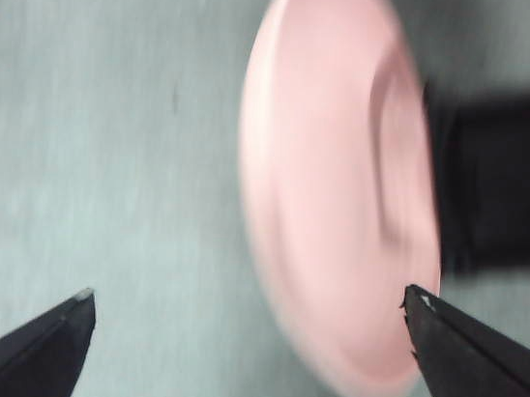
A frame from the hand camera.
The pink plate at 337,205 lies to the gripper's right.
Along where the gripper points, the separation between its tips and the pink plate at 337,205 is 11.0 cm.
